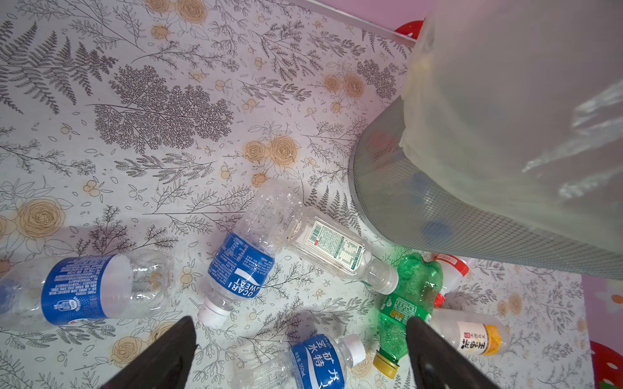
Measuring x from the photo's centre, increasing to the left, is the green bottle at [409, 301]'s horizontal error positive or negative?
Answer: negative
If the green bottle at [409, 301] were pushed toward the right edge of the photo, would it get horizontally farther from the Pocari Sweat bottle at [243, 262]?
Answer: yes
